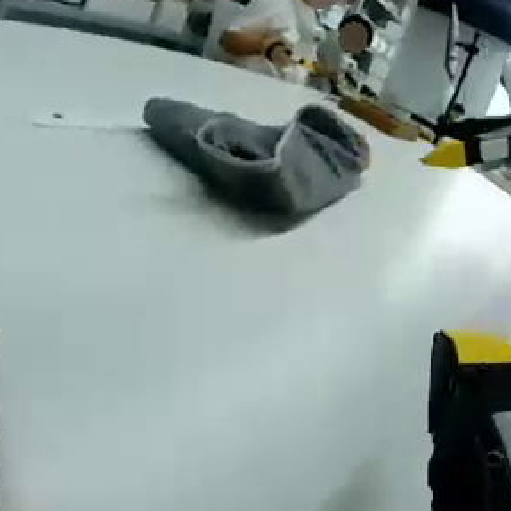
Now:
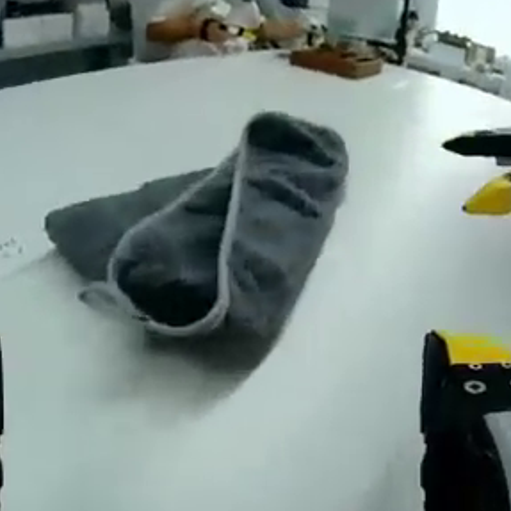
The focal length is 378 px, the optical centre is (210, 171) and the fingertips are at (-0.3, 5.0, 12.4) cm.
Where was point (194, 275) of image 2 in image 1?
[258, 149]
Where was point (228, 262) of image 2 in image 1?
[283, 150]
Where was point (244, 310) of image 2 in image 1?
[287, 183]
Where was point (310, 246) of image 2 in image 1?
[332, 190]
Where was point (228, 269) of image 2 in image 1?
[282, 152]
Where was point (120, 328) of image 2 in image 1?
[183, 178]
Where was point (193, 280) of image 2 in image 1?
[256, 150]
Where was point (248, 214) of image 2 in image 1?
[297, 141]
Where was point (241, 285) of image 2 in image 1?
[286, 168]
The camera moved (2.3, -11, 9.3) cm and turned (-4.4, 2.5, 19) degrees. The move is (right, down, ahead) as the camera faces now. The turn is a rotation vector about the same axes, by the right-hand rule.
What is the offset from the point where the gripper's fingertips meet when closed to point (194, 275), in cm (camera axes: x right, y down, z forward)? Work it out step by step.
Match in image 1: (258, 149)
Lens distortion: small
Without the rotation = (258, 149) rotated by (4.4, -2.5, -19) degrees = (227, 109)
Parallax in y = 109 - 275 = -166 px
Pixels from centre = 109 - 171 = -62 px
Depth = (focal length * move down - pixels from centre * move ahead) / parallax = (378 * (-11) - (-62) * 9.3) / (-166) = (-4158 - (-576.6)) / (-166) = -3581.4 / (-166) = 21.6 cm
Right of the camera ≈ -0.9 cm
Down from the camera ≈ 6.1 cm
From the fingertips = (right, down, depth) - fingertips = (-0.9, 6.1, 21.6) - (-0.3, 5.0, 12.4) = (-0.6, 1.1, 9.2) cm
Would the fingertips close on that exact spot? no
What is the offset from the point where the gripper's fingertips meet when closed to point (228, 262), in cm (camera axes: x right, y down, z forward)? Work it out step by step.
Match in image 1: (283, 150)
Lens distortion: small
Without the rotation = (283, 150) rotated by (4.4, -2.5, -19) degrees = (251, 101)
Parallax in y = 101 - 262 = -161 px
Pixels from centre = 101 - 171 = -70 px
Depth = (focal length * move down - pixels from centre * move ahead) / parallax = (378 * (-11) - (-70) * 9.3) / (-161) = (-4158 - (-651)) / (-161) = -3507 / (-161) = 21.8 cm
Right of the camera = (x - centre x) * depth / focal length = (228 - 210) * 21.8 / 378 = 1.0 cm
Down from the camera = (y - centre y) * depth / focal length = (262 - 171) * 21.8 / 378 = 5.2 cm
From the fingertips = (right, down, depth) - fingertips = (1.0, 5.2, 21.8) - (-0.3, 5.0, 12.4) = (1.3, 0.2, 9.4) cm
Would the fingertips close on that exact spot? no
